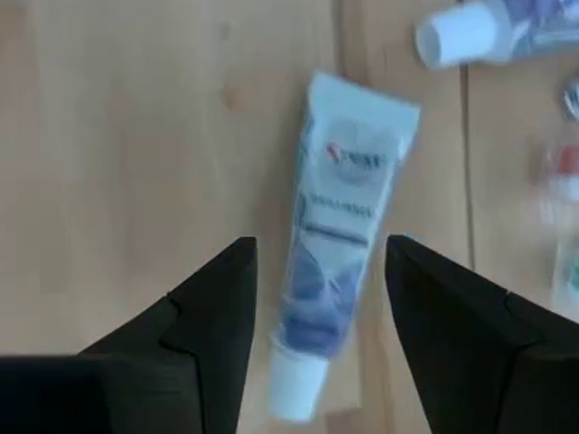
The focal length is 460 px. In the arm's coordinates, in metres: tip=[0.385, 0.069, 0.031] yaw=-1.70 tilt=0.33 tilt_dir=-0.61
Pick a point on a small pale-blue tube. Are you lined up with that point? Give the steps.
Small pale-blue tube: at (332, 250)
Spot straight below the gripper: (309, 242)
Offset right in the image ≈ 0.006 m
Offset up in the image ≈ -0.002 m
Image right, in the arm's axes = (cos(yaw), sin(yaw)) = (cos(-1.70), sin(-1.70)) = (-0.129, -0.992)
Image up, in the arm's axes = (-sin(yaw), cos(yaw)) = (0.992, -0.129)
Move = offset right * image right + offset up * image up = 0.006 * (-0.129, -0.992) + (-0.002) * (0.992, -0.129) = (-0.003, -0.006) m
Target = tip + move = (0.385, 0.069) + (-0.003, -0.006) = (0.382, 0.063) m
Length of the move = sqrt((-0.003)^2 + (-0.006)^2) = 0.007 m
Lined up (within 0.02 m)? 0.007 < 0.02, so yes
